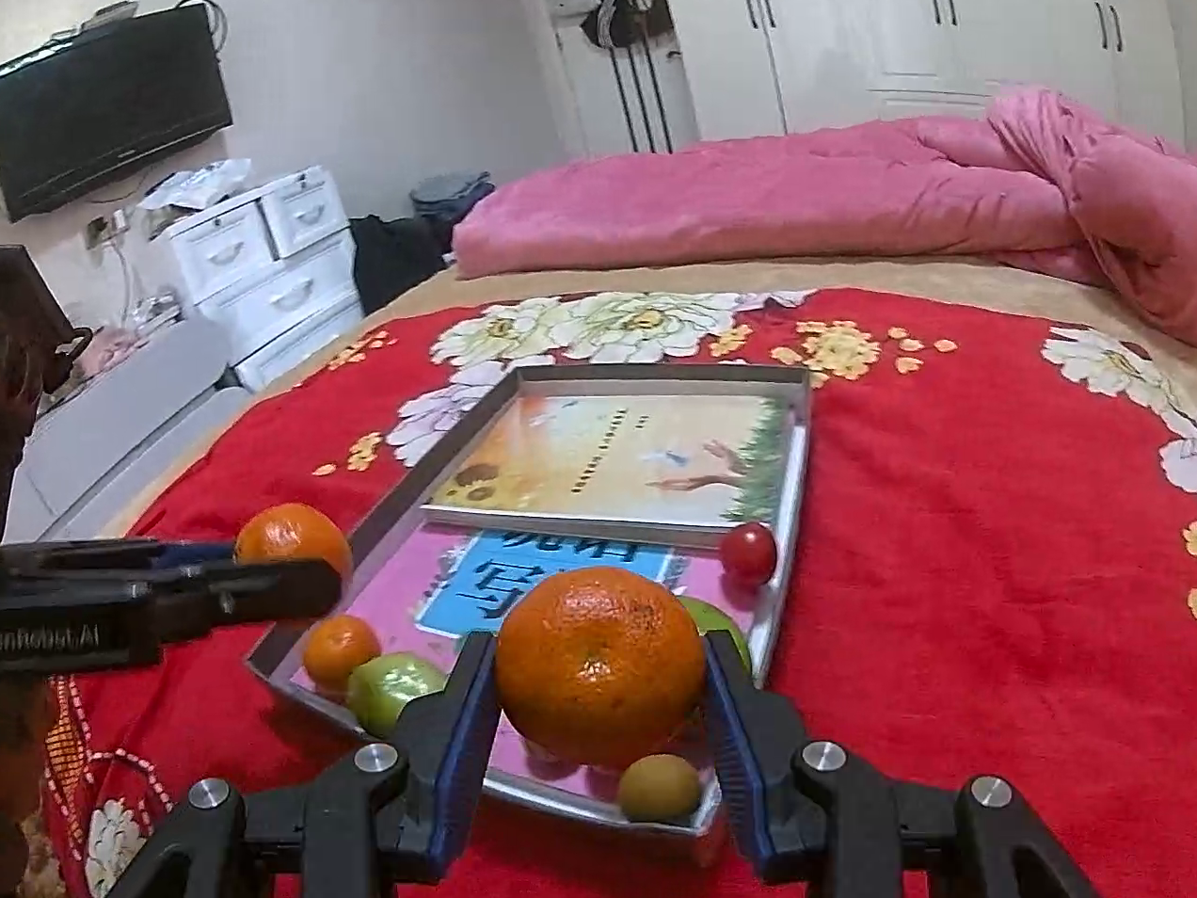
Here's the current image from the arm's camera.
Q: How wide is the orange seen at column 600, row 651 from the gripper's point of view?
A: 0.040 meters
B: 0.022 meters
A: A
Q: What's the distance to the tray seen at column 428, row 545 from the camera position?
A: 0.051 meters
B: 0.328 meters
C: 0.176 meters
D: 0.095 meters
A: B
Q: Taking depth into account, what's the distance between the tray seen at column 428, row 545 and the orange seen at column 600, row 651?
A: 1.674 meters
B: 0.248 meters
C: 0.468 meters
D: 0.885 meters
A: B
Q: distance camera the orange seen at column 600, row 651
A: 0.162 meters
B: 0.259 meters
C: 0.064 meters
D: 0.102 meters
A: D
